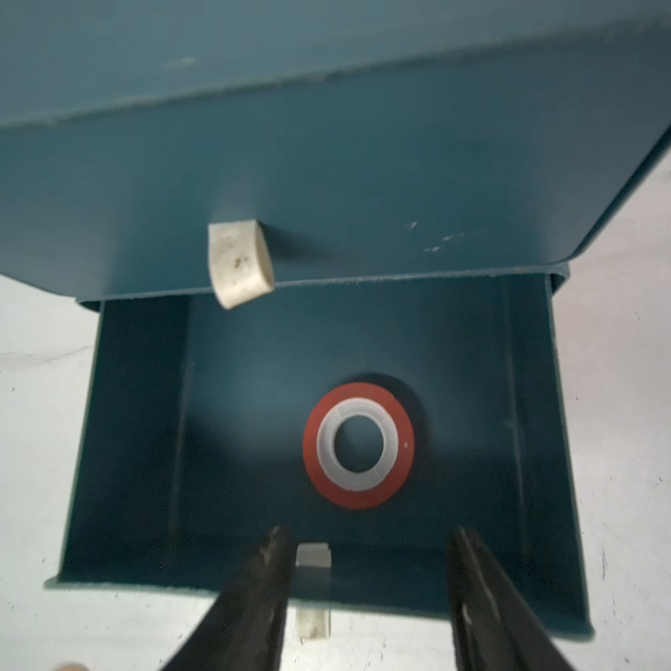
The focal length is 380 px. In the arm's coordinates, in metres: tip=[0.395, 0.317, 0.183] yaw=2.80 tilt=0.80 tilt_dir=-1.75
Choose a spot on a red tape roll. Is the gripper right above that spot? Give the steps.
Red tape roll: pixel (344, 497)
Spot straight below the gripper: (411, 500)
Gap right in the picture: about -0.022 m
Gap up in the picture: about 0.007 m
Picture right, in the arm's axes = (cos(yaw), sin(yaw)) = (cos(2.80), sin(2.80)) = (-0.942, 0.335)
Picture up, in the arm's axes = (-sin(yaw), cos(yaw)) = (-0.335, -0.942)
Move = gap right * picture right + gap up * picture up = -0.022 * (-0.942, 0.335) + 0.007 * (-0.335, -0.942) = (0.018, -0.014) m
Goal = tip + move = (0.395, 0.317) + (0.018, -0.014) = (0.413, 0.303) m
Distance to move = sqrt(0.018^2 + (-0.014)^2) = 0.023 m
Lined up (within 0.02 m)? 0.023 >= 0.02, so no
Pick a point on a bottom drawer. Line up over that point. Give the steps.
Bottom drawer: pixel (209, 381)
Spot straight below the gripper: (411, 500)
Gap right in the picture: about -0.090 m
Gap up in the picture: about 0.055 m
Picture right, in the arm's axes = (cos(yaw), sin(yaw)) = (cos(2.80), sin(2.80)) = (-0.942, 0.335)
Picture up, in the arm's axes = (-sin(yaw), cos(yaw)) = (-0.335, -0.942)
Move = gap right * picture right + gap up * picture up = -0.090 * (-0.942, 0.335) + 0.055 * (-0.335, -0.942) = (0.066, -0.082) m
Goal = tip + move = (0.395, 0.317) + (0.066, -0.082) = (0.461, 0.235) m
Distance to move = sqrt(0.066^2 + (-0.082)^2) = 0.105 m
Lined up already (within 0.02 m)? 0.105 >= 0.02, so no
